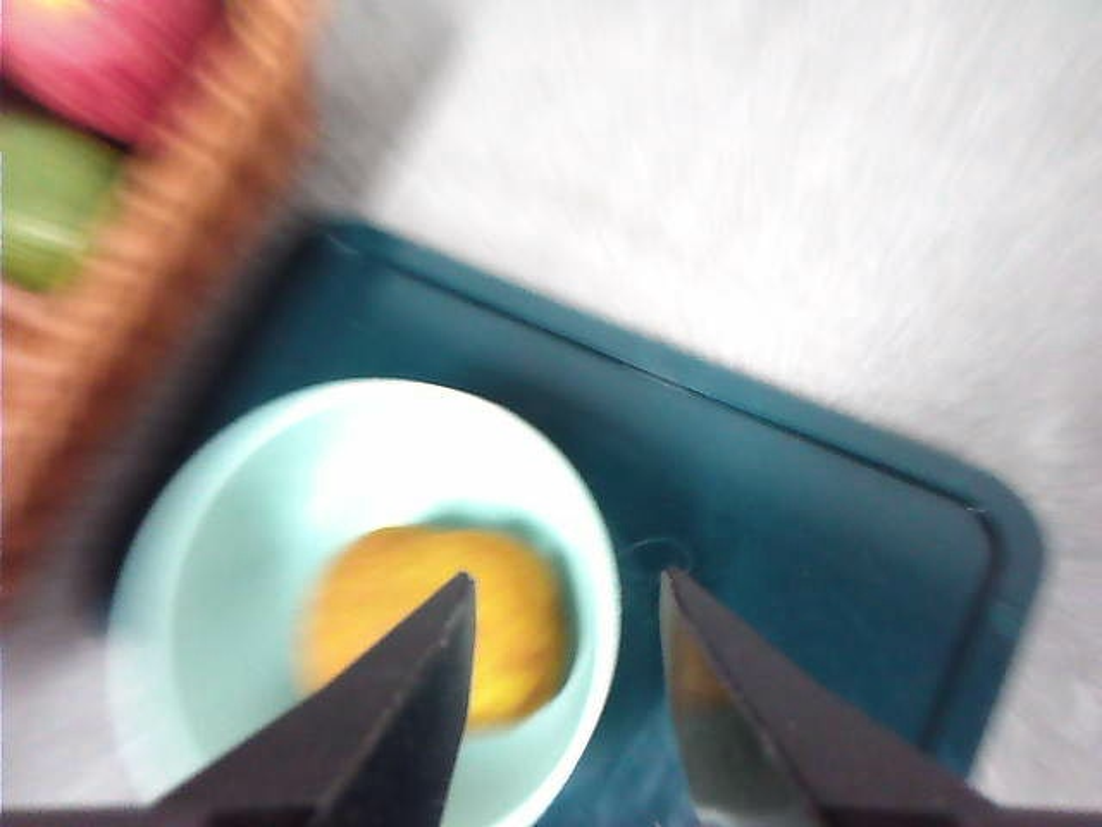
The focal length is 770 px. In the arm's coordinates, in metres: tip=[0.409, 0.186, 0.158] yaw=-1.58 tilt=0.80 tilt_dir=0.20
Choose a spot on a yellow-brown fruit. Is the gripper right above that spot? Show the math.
Yellow-brown fruit: at (500, 603)
Where the gripper would land: (621, 643)
Offset right in the picture ≈ -0.032 m
Offset up in the picture ≈ 0.012 m
Picture right, in the arm's axes = (cos(yaw), sin(yaw)) = (cos(-1.58), sin(-1.58)) = (-0.009, -1.000)
Picture up, in the arm's axes = (-sin(yaw), cos(yaw)) = (1.000, -0.009)
Move = offset right * picture right + offset up * picture up = -0.032 * (-0.009, -1.000) + 0.012 * (1.000, -0.009) = (0.012, 0.032) m
Target = tip + move = (0.409, 0.186) + (0.012, 0.032) = (0.421, 0.218) m
Distance to move = sqrt(0.012^2 + 0.032^2) = 0.034 m
Lined up (within 0.02 m)? 0.034 >= 0.02, so no
